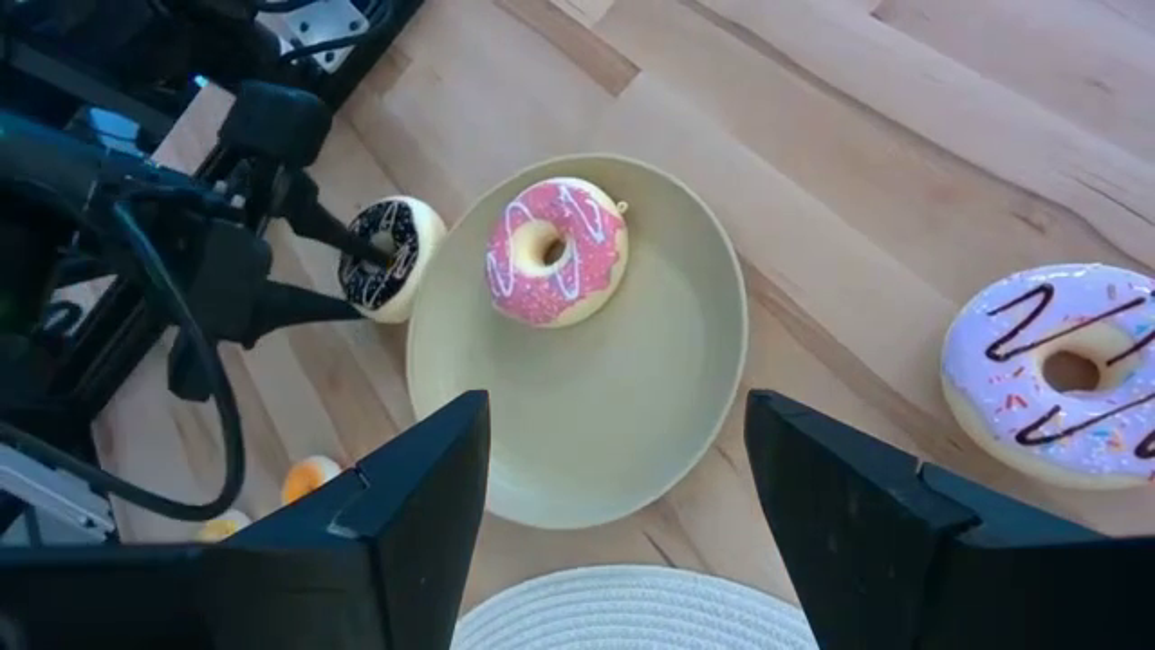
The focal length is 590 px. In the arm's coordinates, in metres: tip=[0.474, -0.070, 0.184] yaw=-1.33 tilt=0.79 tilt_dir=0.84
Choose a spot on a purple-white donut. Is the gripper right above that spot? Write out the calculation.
Purple-white donut: pixel (1063, 369)
Spot straight below the gripper: (801, 457)
Gap right in the image ≈ 0.099 m
Gap up in the image ≈ 0.030 m
Image right, in the arm's axes = (cos(yaw), sin(yaw)) = (cos(-1.33), sin(-1.33)) = (0.238, -0.971)
Image up, in the arm's axes = (-sin(yaw), cos(yaw)) = (0.971, 0.238)
Move = gap right * image right + gap up * image up = 0.099 * (0.238, -0.971) + 0.030 * (0.971, 0.238) = (0.053, -0.089) m
New position = tip + move = (0.474, -0.070) + (0.053, -0.089) = (0.527, -0.159) m
Distance to move = sqrt(0.053^2 + (-0.089)^2) = 0.104 m
Lined up (within 0.02 m)? 0.104 >= 0.02, so no
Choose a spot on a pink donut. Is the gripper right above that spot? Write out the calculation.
Pink donut: pixel (553, 250)
Spot straight below the gripper: (801, 457)
Gap right in the image ≈ -0.115 m
Gap up in the image ≈ 0.113 m
Image right, in the arm's axes = (cos(yaw), sin(yaw)) = (cos(-1.33), sin(-1.33)) = (0.238, -0.971)
Image up, in the arm's axes = (-sin(yaw), cos(yaw)) = (0.971, 0.238)
Move = gap right * image right + gap up * image up = -0.115 * (0.238, -0.971) + 0.113 * (0.971, 0.238) = (0.082, 0.139) m
New position = tip + move = (0.474, -0.070) + (0.082, 0.139) = (0.556, 0.069) m
Distance to move = sqrt(0.082^2 + 0.139^2) = 0.161 m
Lined up (within 0.02 m)? 0.161 >= 0.02, so no
